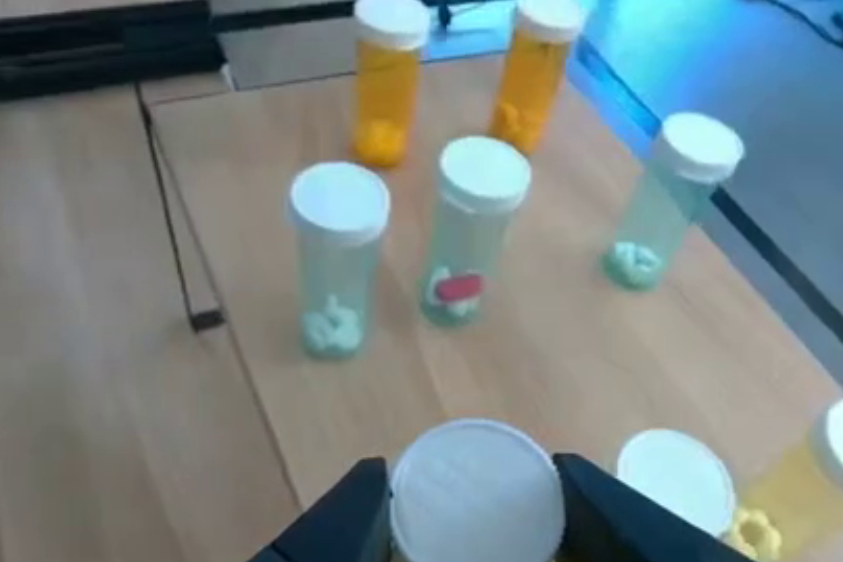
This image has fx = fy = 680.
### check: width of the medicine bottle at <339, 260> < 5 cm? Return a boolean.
true

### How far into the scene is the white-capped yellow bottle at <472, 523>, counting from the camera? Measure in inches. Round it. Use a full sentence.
The camera sees the white-capped yellow bottle at <472, 523> at a depth of 4 in.

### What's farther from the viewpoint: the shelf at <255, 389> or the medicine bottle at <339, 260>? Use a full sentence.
As for the shelf at <255, 389> and the medicine bottle at <339, 260>, the farther away is the shelf.

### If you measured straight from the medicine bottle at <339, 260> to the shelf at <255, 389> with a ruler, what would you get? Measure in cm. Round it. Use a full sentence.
Measured in 3D, the distance from the medicine bottle at <339, 260> to the shelf at <255, 389> is 5 cm.

